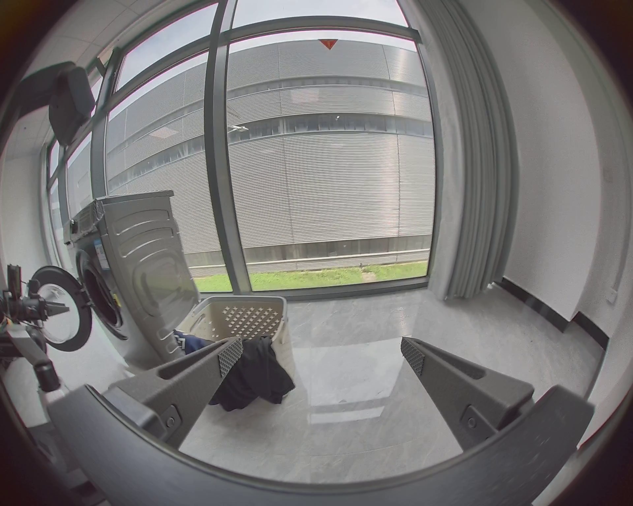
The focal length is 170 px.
range to the spot at pixel (294, 366) - 705 millimetres
camera-to-basket located at (241, 315) distance - 691 millimetres
front-most of the spot at pixel (369, 130), the spot at pixel (407, 301) - The spot at pixel (369, 130)
the spot at pixel (360, 240) range from camera - 1188 millimetres
front-most of the spot at pixel (316, 335), the spot at pixel (330, 286) - The spot at pixel (316, 335)
